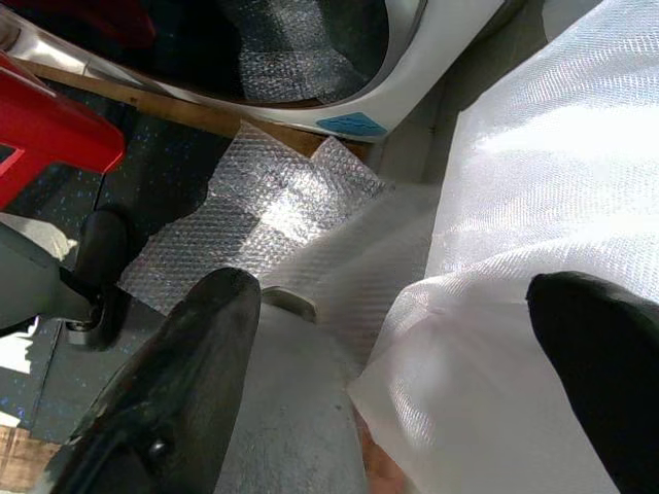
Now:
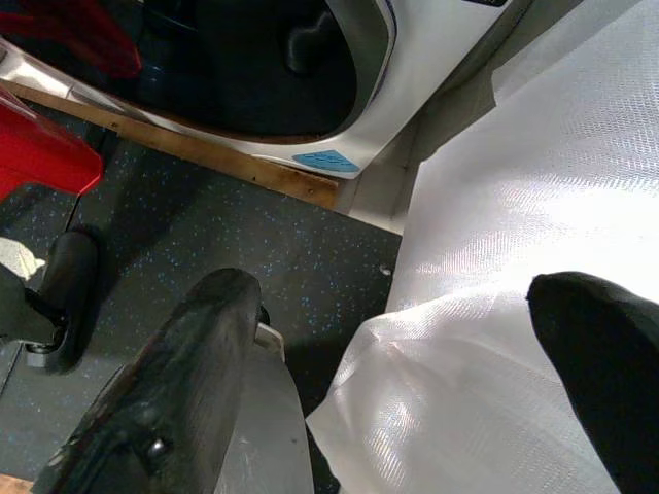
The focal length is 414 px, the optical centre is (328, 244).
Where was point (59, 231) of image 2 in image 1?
[87, 210]
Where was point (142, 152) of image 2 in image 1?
[163, 126]
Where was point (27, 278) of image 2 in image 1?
[61, 258]
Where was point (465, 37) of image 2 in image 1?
out of view
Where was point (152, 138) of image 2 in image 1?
[172, 111]
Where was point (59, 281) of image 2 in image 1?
[91, 260]
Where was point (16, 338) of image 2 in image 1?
[56, 316]
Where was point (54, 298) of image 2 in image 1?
[88, 278]
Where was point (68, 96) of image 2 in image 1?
[85, 72]
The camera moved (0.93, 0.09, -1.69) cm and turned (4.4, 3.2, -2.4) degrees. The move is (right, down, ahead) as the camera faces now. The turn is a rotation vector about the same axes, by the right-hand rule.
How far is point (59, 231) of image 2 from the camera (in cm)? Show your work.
In image 1: (87, 210)
Lens distortion: small
Corrected for the turn = (87, 210) rotated by (-4.4, -3.2, 2.4) degrees = (57, 230)
Shift in x = 57 − 59 = -2 px, too small to triangulate
Depth by eye ≈ 60.1 cm
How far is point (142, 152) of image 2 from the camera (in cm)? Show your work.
In image 1: (163, 126)
Lens distortion: small
Corrected for the turn = (163, 126) rotated by (-4.4, -3.2, 2.4) degrees = (144, 150)
Shift in x = 144 − 142 = 2 px, too small to triangulate
Depth by eye ≈ 61.7 cm
